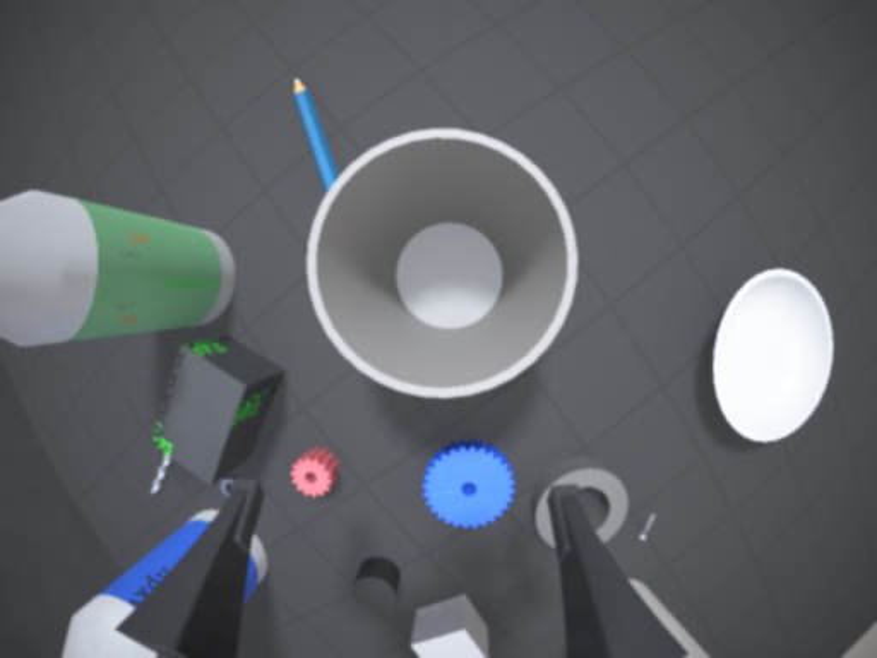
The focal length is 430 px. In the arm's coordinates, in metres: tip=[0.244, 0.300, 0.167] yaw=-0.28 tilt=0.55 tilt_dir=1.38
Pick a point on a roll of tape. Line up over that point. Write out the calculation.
Roll of tape: at (583, 475)
Spot straight below the gripper: (432, 399)
Offset right in the image ~ 0.082 m
Offset up in the image ~ -0.038 m
Image right, in the arm's axes = (cos(yaw), sin(yaw)) = (cos(-0.28), sin(-0.28)) = (0.961, -0.276)
Image up, in the arm's axes = (-sin(yaw), cos(yaw)) = (0.276, 0.961)
Move = offset right * image right + offset up * image up = 0.082 * (0.961, -0.276) + (-0.038) * (0.276, 0.961) = (0.068, -0.059) m
New position = tip + move = (0.244, 0.300) + (0.068, -0.059) = (0.312, 0.241) m
Distance to move = sqrt(0.068**2 + (-0.059)**2) = 0.090 m
Already lined up (within 0.02 m)? 0.090 >= 0.02, so no
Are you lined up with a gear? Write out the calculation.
Gear: at (463, 470)
Spot straight below the gripper: (432, 399)
Offset right in the image ~ 0.018 m
Offset up in the image ~ -0.036 m
Image right, in the arm's axes = (cos(yaw), sin(yaw)) = (cos(-0.28), sin(-0.28)) = (0.961, -0.276)
Image up, in the arm's axes = (-sin(yaw), cos(yaw)) = (0.276, 0.961)
Move = offset right * image right + offset up * image up = 0.018 * (0.961, -0.276) + (-0.036) * (0.276, 0.961) = (0.007, -0.040) m
New position = tip + move = (0.244, 0.300) + (0.007, -0.040) = (0.251, 0.260) m
Distance to move = sqrt(0.007**2 + (-0.040)**2) = 0.041 m
Lined up (within 0.02 m)? 0.041 >= 0.02, so no
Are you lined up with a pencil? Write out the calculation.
Pencil: at (316, 136)
Spot straight below the gripper: (432, 399)
Offset right in the image ~ -0.063 m
Offset up in the image ~ 0.146 m
Image right, in the arm's axes = (cos(yaw), sin(yaw)) = (cos(-0.28), sin(-0.28)) = (0.961, -0.276)
Image up, in the arm's axes = (-sin(yaw), cos(yaw)) = (0.276, 0.961)
Move = offset right * image right + offset up * image up = -0.063 * (0.961, -0.276) + 0.146 * (0.276, 0.961) = (-0.020, 0.158) m
New position = tip + move = (0.244, 0.300) + (-0.020, 0.158) = (0.224, 0.458) m
Distance to move = sqrt((-0.020)**2 + 0.158**2) = 0.159 m
Lined up (within 0.02 m)? 0.159 >= 0.02, so no
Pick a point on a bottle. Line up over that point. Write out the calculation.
Bottle: at (103, 271)
Spot straight below the gripper: (432, 399)
Offset right in the image ~ -0.116 m
Offset up in the image ~ 0.068 m
Image right, in the arm's axes = (cos(yaw), sin(yaw)) = (cos(-0.28), sin(-0.28)) = (0.961, -0.276)
Image up, in the arm's axes = (-sin(yaw), cos(yaw)) = (0.276, 0.961)
Move = offset right * image right + offset up * image up = -0.116 * (0.961, -0.276) + 0.068 * (0.276, 0.961) = (-0.093, 0.097) m
New position = tip + move = (0.244, 0.300) + (-0.093, 0.097) = (0.151, 0.397) m
Distance to move = sqrt((-0.093)**2 + 0.097**2) = 0.134 m
Already lined up (within 0.02 m)? 0.134 >= 0.02, so no
